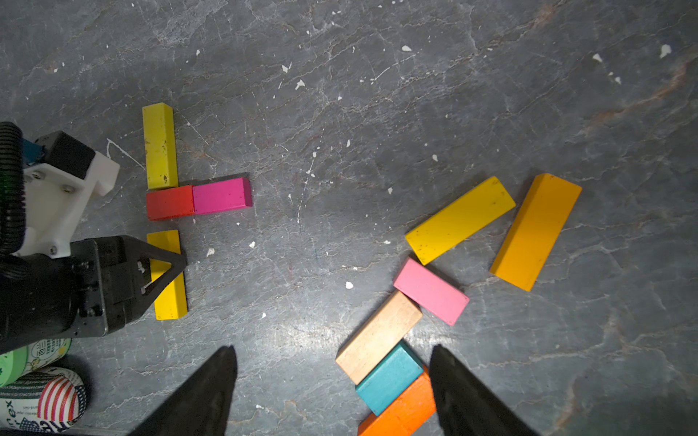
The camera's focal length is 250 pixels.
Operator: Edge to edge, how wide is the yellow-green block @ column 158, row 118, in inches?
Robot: 1.3 in.
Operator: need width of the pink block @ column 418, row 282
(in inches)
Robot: 1.1 in.
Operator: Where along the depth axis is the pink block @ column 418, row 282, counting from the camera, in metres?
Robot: 0.223 m.
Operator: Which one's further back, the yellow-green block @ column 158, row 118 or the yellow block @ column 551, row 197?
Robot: The yellow-green block.
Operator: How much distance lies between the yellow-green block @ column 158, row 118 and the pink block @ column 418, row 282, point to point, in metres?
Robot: 0.320 m.
